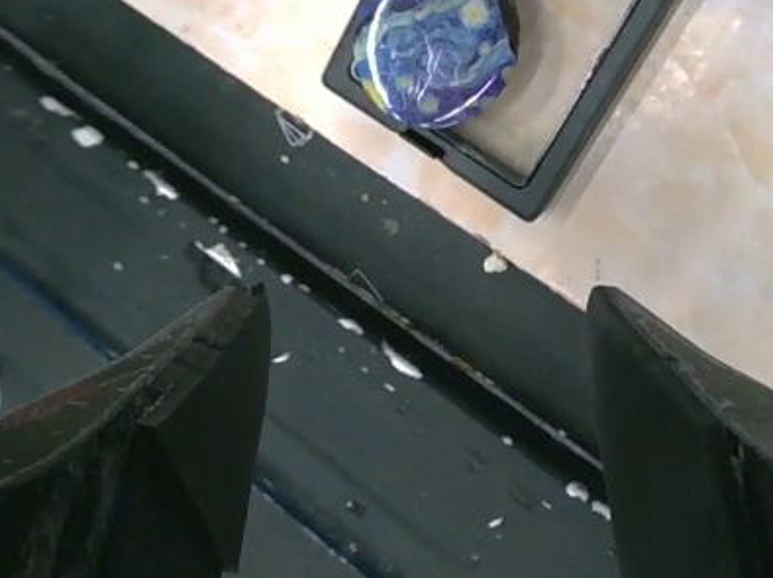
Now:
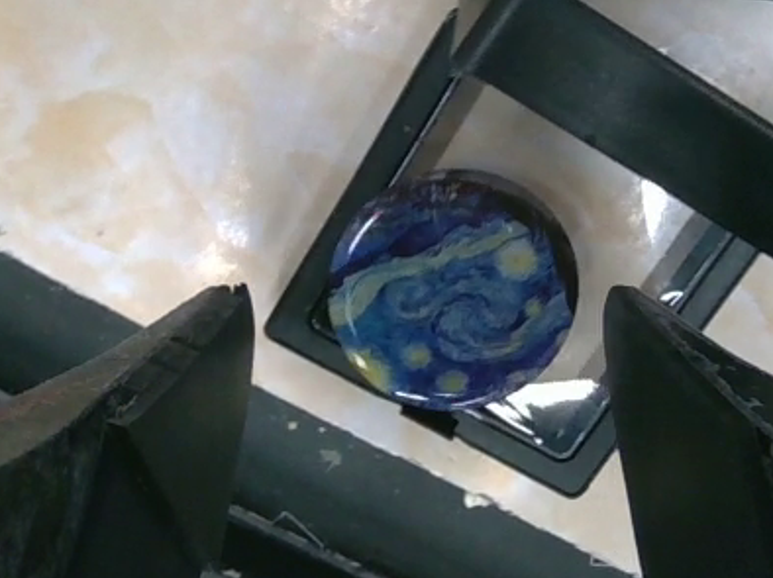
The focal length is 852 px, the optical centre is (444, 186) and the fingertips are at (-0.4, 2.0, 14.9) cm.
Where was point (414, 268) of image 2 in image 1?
[406, 20]
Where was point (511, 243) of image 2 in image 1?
[470, 1]
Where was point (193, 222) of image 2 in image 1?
[292, 16]
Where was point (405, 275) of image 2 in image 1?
[400, 25]
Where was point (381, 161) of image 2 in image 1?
out of view
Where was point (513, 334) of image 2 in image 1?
[470, 68]
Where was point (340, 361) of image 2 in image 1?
[363, 96]
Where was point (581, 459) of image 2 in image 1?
[533, 187]
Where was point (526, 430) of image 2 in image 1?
[493, 160]
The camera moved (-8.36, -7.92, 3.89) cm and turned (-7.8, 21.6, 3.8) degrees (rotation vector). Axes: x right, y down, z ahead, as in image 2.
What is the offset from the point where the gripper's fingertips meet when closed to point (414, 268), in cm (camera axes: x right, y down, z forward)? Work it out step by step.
Match in image 1: (406, 20)
Lens distortion: small
With the camera's turn undone = (406, 20) rotated by (7.8, -21.6, -3.8) degrees = (36, -114)
Shift in y = -114 - 268 = -382 px
Pixels from centre = -114 - 186 = -300 px
Depth = (focal length * move down - pixels from centre * move ahead) / shift = (852 * (-7.92) - (-300) * 3.89) / (-382) = (-6747.84 - (-1167)) / (-382) = -5580.84 / (-382) = 14.6 cm
Right of the camera = (x - centre x) * depth / focal length = (414 - 444) * 14.6 / 852 = -0.5 cm
Down from the camera = (y - centre y) * depth / focal length = (268 - 186) * 14.6 / 852 = 1.4 cm
From the fingertips = (right, down, depth) - fingertips = (-0.5, 1.4, 14.6) - (-0.4, 2.0, 14.9) = (-0.1, -0.6, -0.3) cm
Between the fingers? yes
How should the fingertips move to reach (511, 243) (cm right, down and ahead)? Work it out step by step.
Match in image 1: (470, 1)
Lens distortion: small
With the camera's turn undone = (470, 1) rotated by (7.8, -21.6, -3.8) degrees = (112, -133)
Shift in x = 112 - 511 = -399 px
Pixels from centre = 112 - 444 = -332 px
Depth = (focal length * move right - pixels from centre * move ahead) / shift = (852 * (-8.36) - (-332) * 3.89) / (-399) = (-7122.72 - (-1291.48)) / (-399) = -5831.24 / (-399) = 14.6 cm
Right of the camera = (x - centre x) * depth / focal length = (511 - 444) * 14.6 / 852 = 1.1 cm
Down from the camera = (y - centre y) * depth / focal length = (243 - 186) * 14.6 / 852 = 1.0 cm
From the fingertips = (right, down, depth) - fingertips = (1.1, 1.0, 14.6) - (-0.4, 2.0, 14.9) = (1.5, -1.0, -0.3) cm
Between the fingers? maybe
